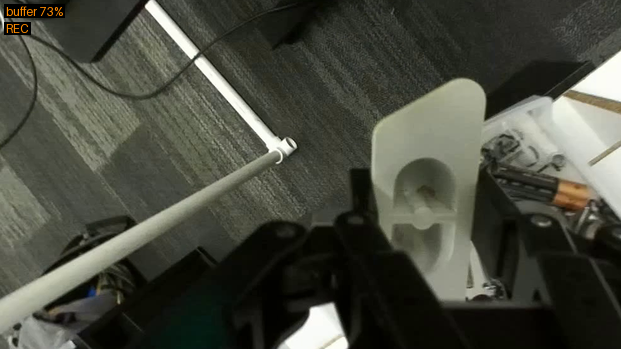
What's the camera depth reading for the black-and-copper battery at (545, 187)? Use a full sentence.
Seen from the camera, the black-and-copper battery at (545, 187) lies at a depth of 0.23m.

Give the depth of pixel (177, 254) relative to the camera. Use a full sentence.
Pixel (177, 254) is at a depth of 1.45m.

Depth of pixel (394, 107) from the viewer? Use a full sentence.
Relative to the camera, pixel (394, 107) sits at a depth of 1.14m.

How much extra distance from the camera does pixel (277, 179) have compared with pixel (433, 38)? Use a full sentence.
The additional distance from the camera to pixel (277, 179), beyond pixel (433, 38), is 0.21m.

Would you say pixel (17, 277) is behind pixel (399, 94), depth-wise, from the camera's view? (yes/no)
yes

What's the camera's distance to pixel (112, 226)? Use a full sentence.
The depth at pixel (112, 226) is 1.49m.

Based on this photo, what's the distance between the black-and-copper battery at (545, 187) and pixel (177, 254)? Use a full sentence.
The real-world distance between the black-and-copper battery at (545, 187) and pixel (177, 254) is approximately 1.35m.

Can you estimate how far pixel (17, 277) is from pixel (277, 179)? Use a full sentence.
The Euclidean distance from pixel (277, 179) to pixel (17, 277) measures 1.07m.

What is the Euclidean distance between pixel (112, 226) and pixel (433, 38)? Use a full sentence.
The 3D distance between pixel (112, 226) and pixel (433, 38) comes to 1.10m.

